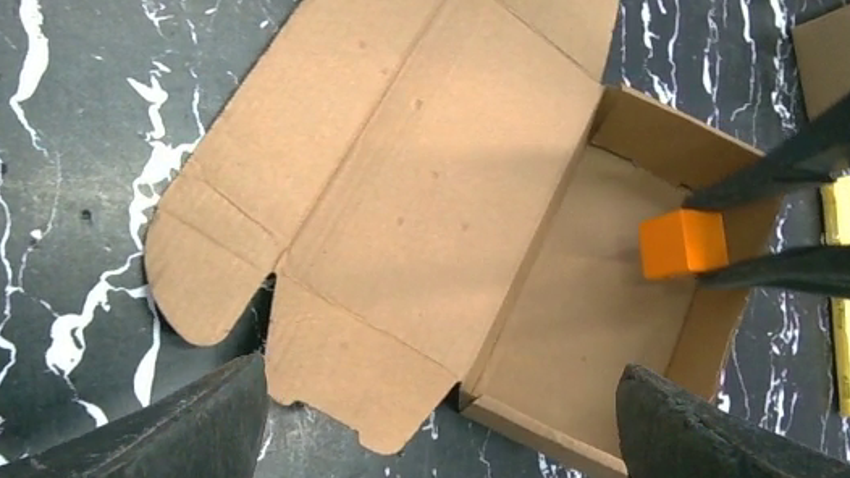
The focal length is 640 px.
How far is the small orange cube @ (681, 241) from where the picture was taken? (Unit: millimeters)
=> 291mm
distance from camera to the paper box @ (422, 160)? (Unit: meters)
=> 0.278m
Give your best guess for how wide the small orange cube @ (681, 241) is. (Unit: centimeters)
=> 3.9cm
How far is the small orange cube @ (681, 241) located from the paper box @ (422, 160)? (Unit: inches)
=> 4.9in
